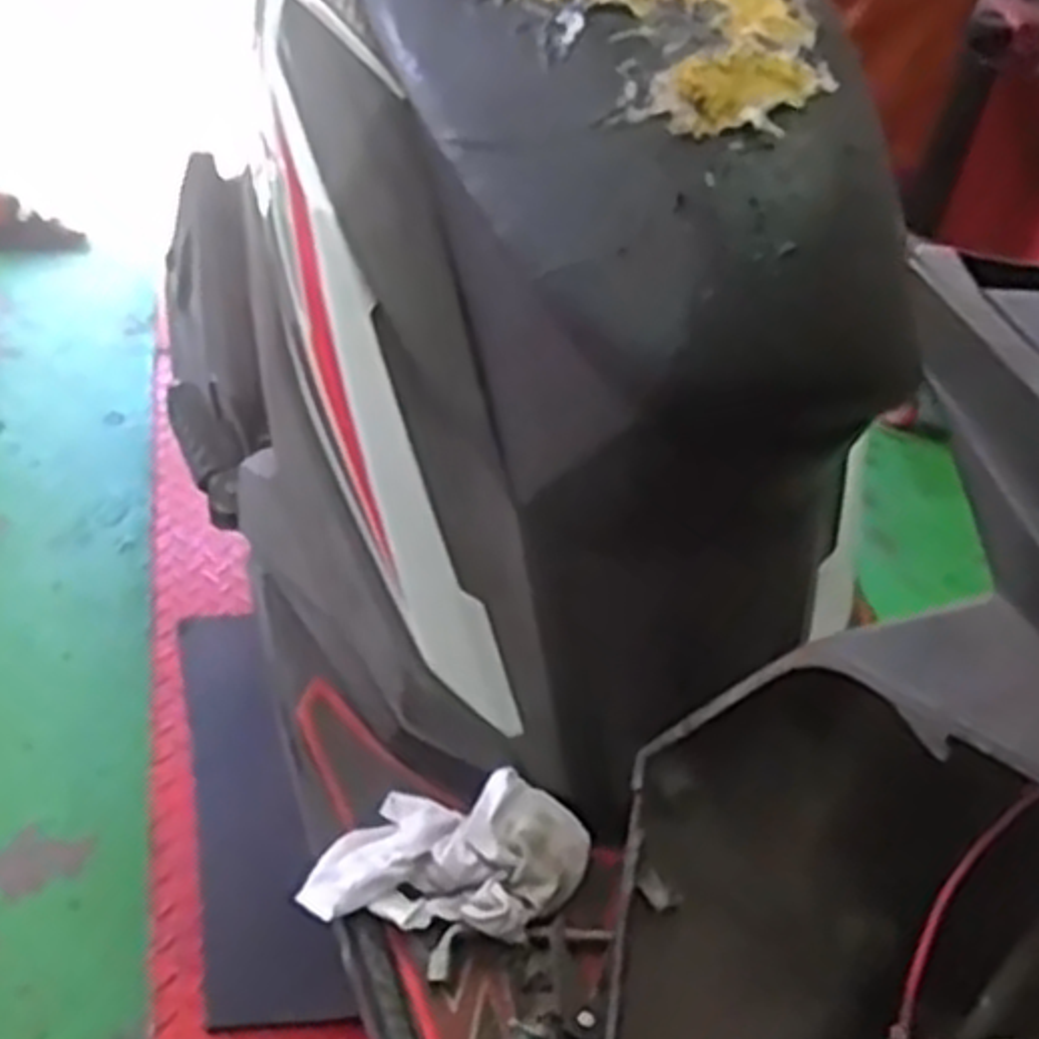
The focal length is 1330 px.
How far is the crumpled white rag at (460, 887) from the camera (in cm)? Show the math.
Opposite edges: (331, 923), (511, 768)
Actual span ~ 13.3 cm
Span in the image = sqrt((511 - 331)**2 + (923 - 768)**2) = 238 px
Depth = focal length * actual span / span in the image = 1330 * 13.3 / 238 = 74.3 cm
